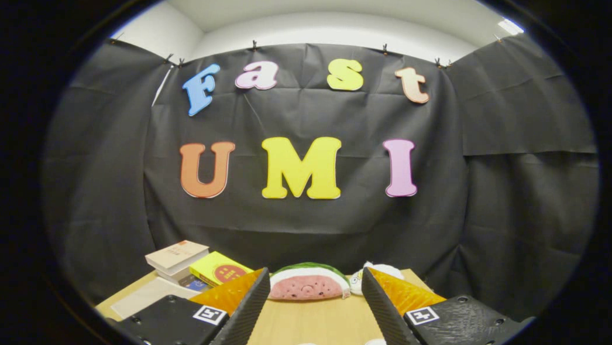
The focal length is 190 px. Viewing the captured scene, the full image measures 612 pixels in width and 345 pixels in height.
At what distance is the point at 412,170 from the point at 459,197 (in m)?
0.335

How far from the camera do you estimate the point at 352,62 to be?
910mm

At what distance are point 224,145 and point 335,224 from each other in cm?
70.3

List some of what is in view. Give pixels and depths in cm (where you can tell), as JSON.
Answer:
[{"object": "yellow book", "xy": [220, 269], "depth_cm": 54.6}, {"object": "white plush", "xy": [392, 270]}, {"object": "watermelon-slice plush", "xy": [308, 282], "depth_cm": 50.2}, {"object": "wooden table", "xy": [317, 326], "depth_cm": 35.1}]

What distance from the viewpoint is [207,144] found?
2.940 ft

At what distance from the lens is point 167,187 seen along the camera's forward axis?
849mm

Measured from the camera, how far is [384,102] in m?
0.877

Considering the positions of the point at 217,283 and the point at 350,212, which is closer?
the point at 217,283

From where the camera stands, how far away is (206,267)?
528mm

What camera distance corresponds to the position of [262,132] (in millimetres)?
887

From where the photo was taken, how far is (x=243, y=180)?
2.845 ft

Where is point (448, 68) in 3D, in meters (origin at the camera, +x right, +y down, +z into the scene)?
(0.959, -0.881, 0.821)

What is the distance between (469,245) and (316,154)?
3.240 ft

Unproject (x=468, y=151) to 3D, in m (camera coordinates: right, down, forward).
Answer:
(0.890, -0.160, 0.745)

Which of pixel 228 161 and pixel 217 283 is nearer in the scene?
pixel 217 283

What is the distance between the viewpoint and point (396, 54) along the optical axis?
3.028 feet

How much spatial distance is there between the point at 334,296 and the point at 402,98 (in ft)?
3.661
